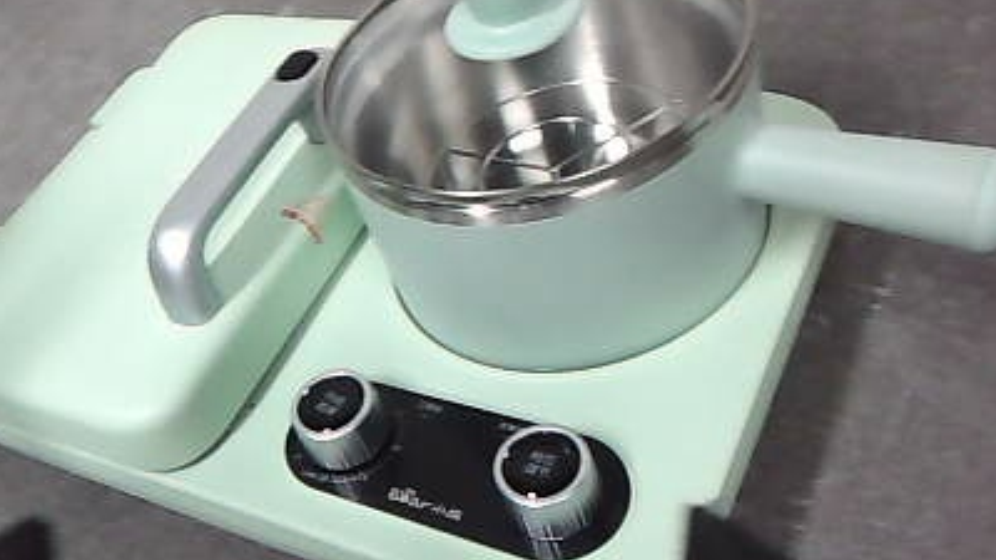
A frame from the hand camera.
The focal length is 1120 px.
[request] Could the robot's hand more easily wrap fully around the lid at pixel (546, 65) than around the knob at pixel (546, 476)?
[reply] no
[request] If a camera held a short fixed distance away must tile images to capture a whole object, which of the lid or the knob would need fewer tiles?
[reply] the knob
